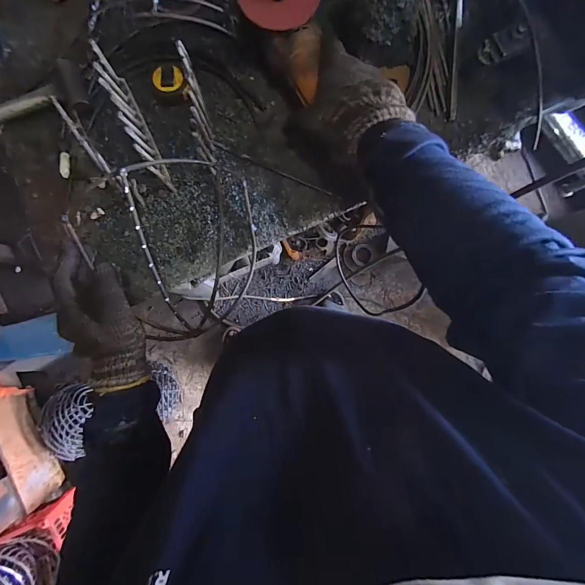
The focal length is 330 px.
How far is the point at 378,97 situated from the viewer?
348mm

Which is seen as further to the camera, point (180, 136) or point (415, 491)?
point (180, 136)

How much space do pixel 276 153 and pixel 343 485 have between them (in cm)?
40.6

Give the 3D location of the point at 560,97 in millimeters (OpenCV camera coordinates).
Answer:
(354, -262, 457)

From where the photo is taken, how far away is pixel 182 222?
443 millimetres

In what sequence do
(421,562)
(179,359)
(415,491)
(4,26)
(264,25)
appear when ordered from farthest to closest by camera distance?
(179,359) → (4,26) → (264,25) → (415,491) → (421,562)

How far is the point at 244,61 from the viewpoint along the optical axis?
1.543 feet

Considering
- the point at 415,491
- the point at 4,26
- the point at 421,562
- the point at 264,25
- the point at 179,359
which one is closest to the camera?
the point at 421,562

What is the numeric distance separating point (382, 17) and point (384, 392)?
0.44 metres

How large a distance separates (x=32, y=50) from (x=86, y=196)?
0.25 m

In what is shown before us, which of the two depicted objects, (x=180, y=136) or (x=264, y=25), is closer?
(x=264, y=25)

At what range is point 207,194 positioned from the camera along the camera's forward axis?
451mm

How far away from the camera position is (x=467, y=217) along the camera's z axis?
0.30 m

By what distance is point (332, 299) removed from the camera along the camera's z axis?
1322 millimetres

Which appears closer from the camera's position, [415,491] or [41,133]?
[415,491]

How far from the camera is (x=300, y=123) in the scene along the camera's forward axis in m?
0.40

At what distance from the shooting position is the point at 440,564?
5.88 inches

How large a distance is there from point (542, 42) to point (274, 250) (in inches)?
31.00

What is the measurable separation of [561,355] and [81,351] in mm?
430

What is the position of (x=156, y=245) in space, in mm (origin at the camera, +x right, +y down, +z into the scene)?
(-186, -66, 437)

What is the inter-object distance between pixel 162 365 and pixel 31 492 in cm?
52.4

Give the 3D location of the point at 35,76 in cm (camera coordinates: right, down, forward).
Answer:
(-38.6, -32.4, 44.7)

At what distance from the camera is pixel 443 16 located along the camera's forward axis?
0.48 metres
